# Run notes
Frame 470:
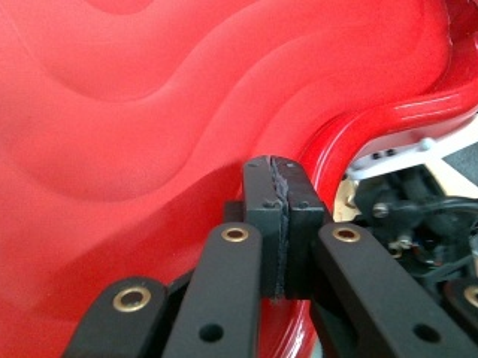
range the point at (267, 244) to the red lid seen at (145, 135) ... 5 centimeters.
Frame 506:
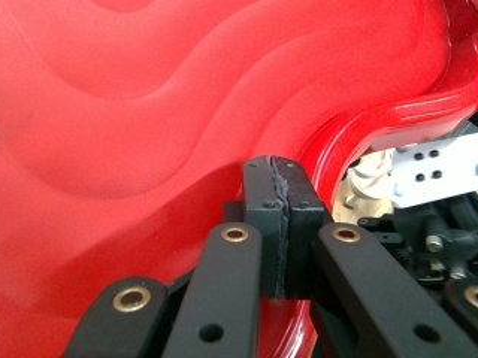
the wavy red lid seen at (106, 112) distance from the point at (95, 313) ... 6 centimeters.
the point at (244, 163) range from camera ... 10 centimeters.
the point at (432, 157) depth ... 16 centimeters.
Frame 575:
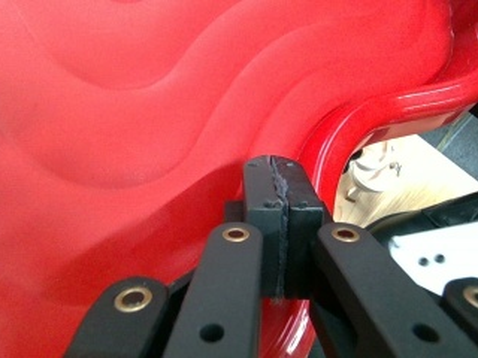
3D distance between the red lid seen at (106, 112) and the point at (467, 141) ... 166 centimeters.
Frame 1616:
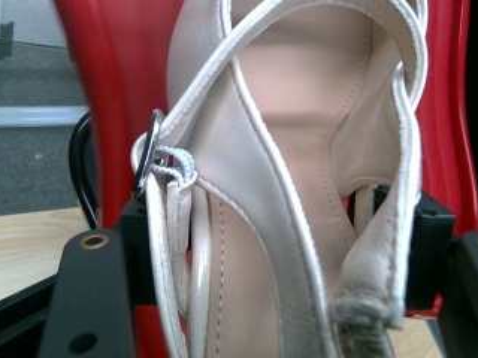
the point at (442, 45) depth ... 24 centimeters.
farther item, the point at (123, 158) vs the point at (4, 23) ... The point at (4, 23).
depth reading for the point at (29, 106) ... 122 centimeters.
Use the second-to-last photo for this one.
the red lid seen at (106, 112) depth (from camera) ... 9 centimeters.
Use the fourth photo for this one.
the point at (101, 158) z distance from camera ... 12 centimeters.
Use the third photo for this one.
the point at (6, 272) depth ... 8 centimeters.
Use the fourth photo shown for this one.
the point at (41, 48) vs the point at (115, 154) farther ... The point at (41, 48).
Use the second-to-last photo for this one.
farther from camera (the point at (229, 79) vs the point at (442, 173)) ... The point at (442, 173).
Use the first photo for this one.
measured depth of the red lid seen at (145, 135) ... 10 centimeters.
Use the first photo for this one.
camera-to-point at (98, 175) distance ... 9 centimeters.
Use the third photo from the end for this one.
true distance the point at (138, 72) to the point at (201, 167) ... 4 centimeters.
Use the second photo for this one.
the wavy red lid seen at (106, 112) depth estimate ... 9 centimeters.
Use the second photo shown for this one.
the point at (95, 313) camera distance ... 5 centimeters.
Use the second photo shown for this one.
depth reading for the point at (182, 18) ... 10 centimeters.
